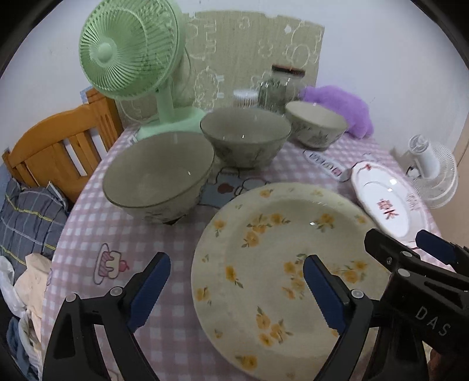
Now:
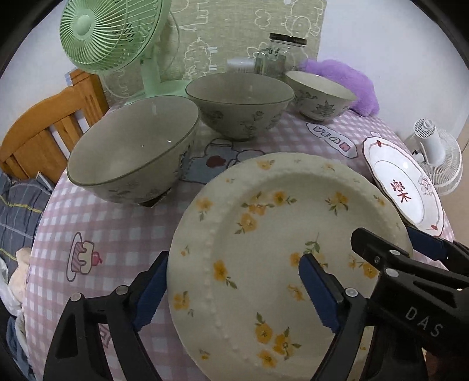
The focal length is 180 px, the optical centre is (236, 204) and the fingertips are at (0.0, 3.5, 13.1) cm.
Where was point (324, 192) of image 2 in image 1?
[313, 214]
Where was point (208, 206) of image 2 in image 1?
[221, 226]
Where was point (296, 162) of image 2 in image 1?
[291, 190]
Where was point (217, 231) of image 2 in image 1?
[228, 244]
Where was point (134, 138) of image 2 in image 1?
[157, 167]
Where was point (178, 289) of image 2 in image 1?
[200, 285]
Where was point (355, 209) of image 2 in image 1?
[339, 228]
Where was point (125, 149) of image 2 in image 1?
[150, 176]
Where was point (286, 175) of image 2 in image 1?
[282, 201]
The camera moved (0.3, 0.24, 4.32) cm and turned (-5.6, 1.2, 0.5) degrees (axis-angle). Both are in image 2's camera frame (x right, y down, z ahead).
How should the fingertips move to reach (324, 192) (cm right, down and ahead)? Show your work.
Same point in image 1: (313, 214)
Lens distortion: too large to triangulate
Depth ≈ 15.4 cm
Right of the camera ≈ 8.3 cm
Down from the camera ≈ -1.1 cm
Offset = (right, down, depth) − fingertips = (8.3, -1.1, 15.4) − (0.0, 3.5, 13.1) = (8.3, -4.6, 2.3) cm
Between the fingers? no
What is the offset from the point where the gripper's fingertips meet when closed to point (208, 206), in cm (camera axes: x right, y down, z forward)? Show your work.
Same point in image 1: (221, 226)
Lens distortion: small
Without the rotation = (221, 226) rotated by (5.6, -1.2, -0.5) degrees = (217, 208)
Disparity in x = 217 − 208 = 9 px, too small to triangulate
Depth ≈ 12.6 cm
Right of the camera = (x − centre x) × depth ÷ focal length = (208 − 236) × 12.6 ÷ 180 = -2.0 cm
Down from the camera = (y − centre y) × depth ÷ focal length = (206 − 204) × 12.6 ÷ 180 = 0.1 cm
Offset = (right, down, depth) − fingertips = (-2.0, 0.1, 12.6) − (0.0, 3.5, 13.1) = (-2.0, -3.4, -0.5) cm
Between the fingers? no
